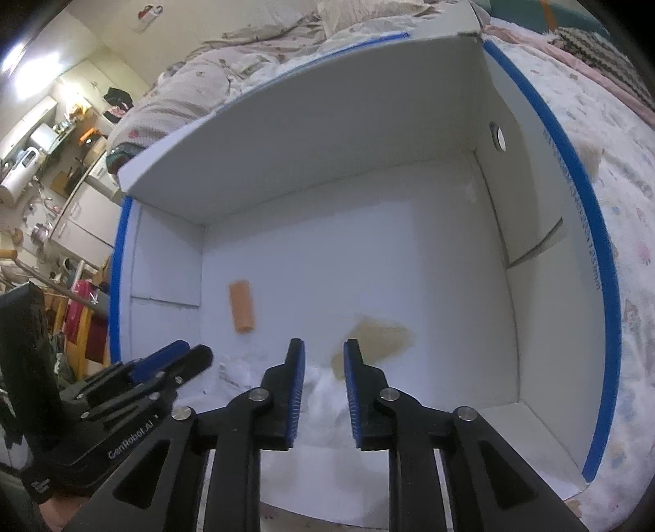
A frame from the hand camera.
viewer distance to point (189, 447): 5 cm
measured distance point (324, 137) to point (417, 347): 17 cm
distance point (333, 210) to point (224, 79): 88 cm
